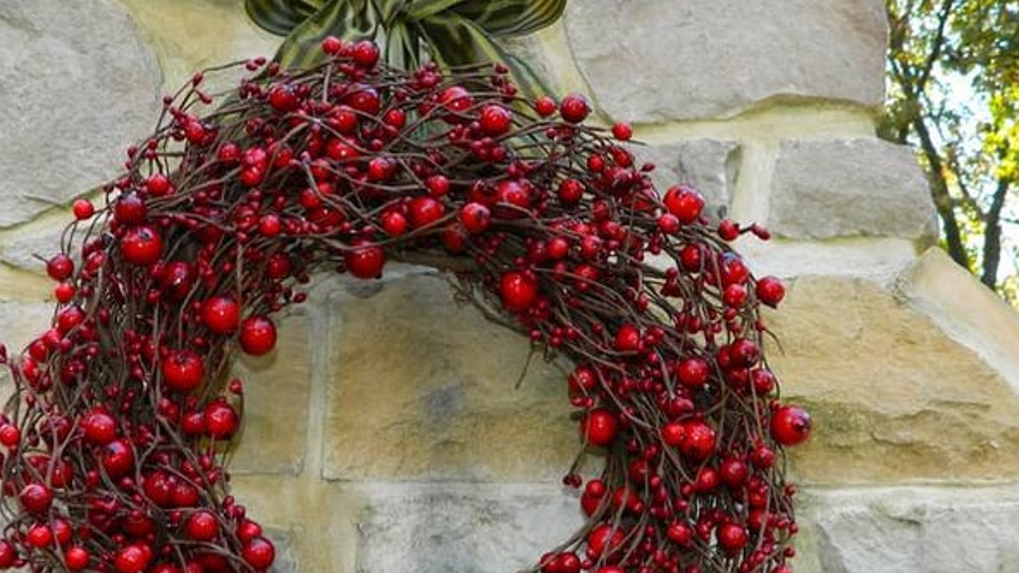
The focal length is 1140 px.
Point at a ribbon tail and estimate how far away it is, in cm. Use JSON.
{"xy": [477, 50], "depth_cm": 73.1}
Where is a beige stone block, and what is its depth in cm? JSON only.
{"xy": [438, 391], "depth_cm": 76.2}
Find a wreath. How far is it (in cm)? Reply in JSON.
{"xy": [513, 253], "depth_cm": 67.4}
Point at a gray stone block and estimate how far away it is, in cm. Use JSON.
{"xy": [741, 18], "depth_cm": 82.4}
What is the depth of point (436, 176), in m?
0.642
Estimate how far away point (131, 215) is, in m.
0.645
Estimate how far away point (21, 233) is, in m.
0.780
